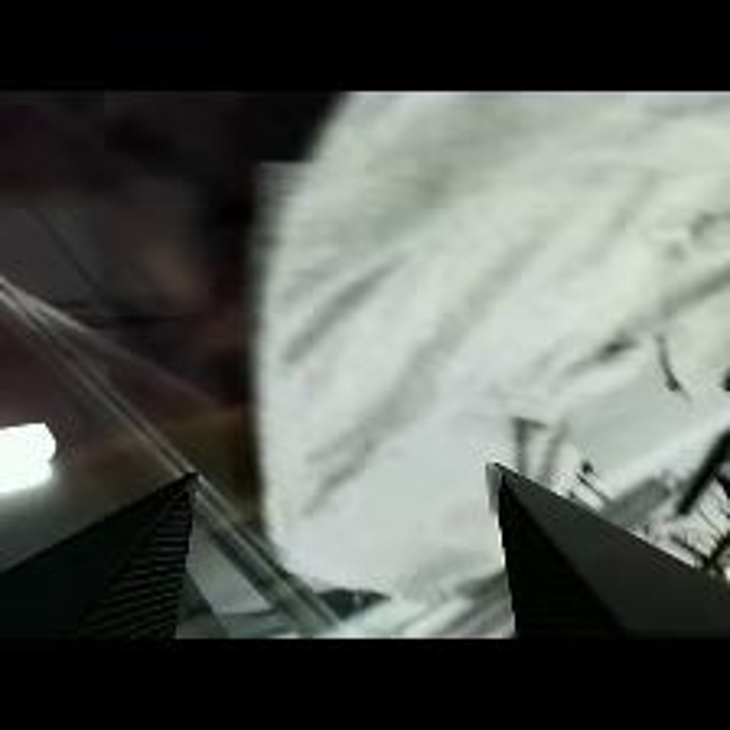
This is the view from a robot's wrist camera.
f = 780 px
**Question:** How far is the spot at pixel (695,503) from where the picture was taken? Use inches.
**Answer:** Looking through the camera, the spot at pixel (695,503) is about 43.9 inches away.

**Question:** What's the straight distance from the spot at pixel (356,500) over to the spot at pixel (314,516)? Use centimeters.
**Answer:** The vector from the spot at pixel (356,500) to the spot at pixel (314,516) has a length of 2.6 centimeters.

